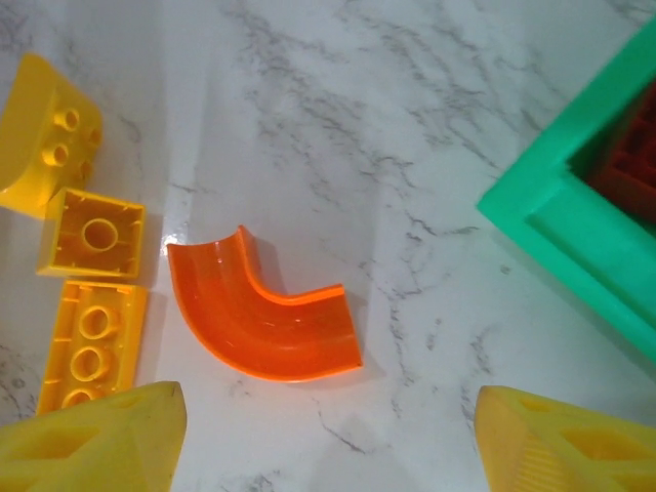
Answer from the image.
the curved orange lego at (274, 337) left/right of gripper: left
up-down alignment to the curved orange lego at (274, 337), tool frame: down 23 mm
